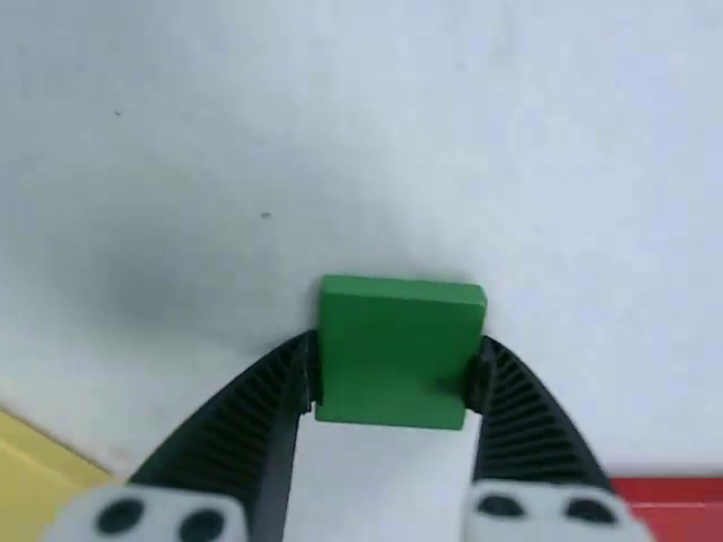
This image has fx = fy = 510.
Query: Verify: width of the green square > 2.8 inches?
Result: Nope
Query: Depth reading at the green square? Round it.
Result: 4 inches
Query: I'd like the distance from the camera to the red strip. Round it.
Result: 5 inches
